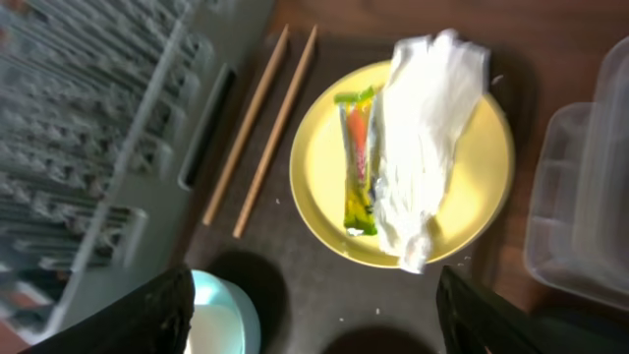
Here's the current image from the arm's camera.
To line the gripper up with the light blue bowl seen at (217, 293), it should move 8.5 cm to the left and 14.2 cm down.
Pointing the TCP at the white napkin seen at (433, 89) means moving it in the image up.
With respect to the gripper tips, the lateral displacement of the white napkin is 9.8 cm to the right.
In the gripper's forward direction, the gap from the tips to the plate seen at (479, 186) measures 15.3 cm.
The along-axis distance from the fingertips to the light blue bowl works out to 14.2 cm.
To line the gripper up with the plate, it needs to move 13.1 cm to the right.
For the fingertips to be even with the white napkin, the arm must advance 19.1 cm.
